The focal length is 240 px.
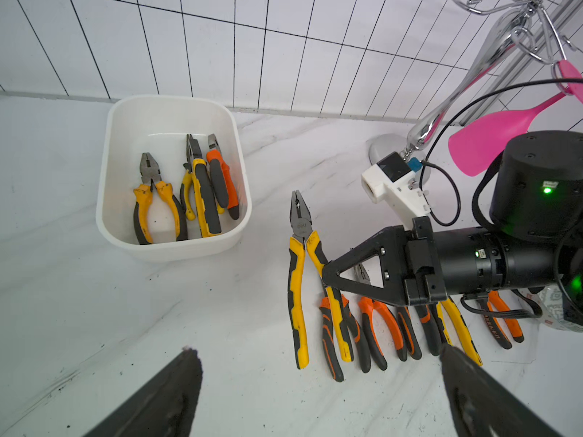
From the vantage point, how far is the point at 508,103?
64.8 centimetres

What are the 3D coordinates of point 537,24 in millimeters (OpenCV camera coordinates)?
(337, -250, 306)

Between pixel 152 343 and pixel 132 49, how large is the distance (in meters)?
0.41

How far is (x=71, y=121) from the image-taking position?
0.41 meters

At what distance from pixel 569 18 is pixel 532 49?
0.41 meters

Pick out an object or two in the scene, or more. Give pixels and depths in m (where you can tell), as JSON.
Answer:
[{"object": "pink glass", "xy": [489, 140]}, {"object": "white storage box", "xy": [164, 121], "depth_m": 0.429}, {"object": "yellow-and-black pliers", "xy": [301, 265], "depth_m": 0.238}]

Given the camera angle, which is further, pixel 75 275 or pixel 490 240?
pixel 75 275

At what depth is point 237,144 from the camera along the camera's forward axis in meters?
0.37

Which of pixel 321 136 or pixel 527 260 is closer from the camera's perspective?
pixel 527 260

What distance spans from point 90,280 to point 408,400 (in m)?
0.42

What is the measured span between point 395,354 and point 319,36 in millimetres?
534

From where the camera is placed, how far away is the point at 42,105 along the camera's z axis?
414 mm

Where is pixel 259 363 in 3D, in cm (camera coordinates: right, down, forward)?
(-3.6, 16.2, 29.8)

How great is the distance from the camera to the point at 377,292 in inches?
8.31

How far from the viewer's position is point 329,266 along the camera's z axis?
0.778 feet

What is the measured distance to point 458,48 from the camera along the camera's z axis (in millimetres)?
554

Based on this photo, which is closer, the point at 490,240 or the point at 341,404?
the point at 490,240

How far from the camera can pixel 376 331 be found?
346 mm
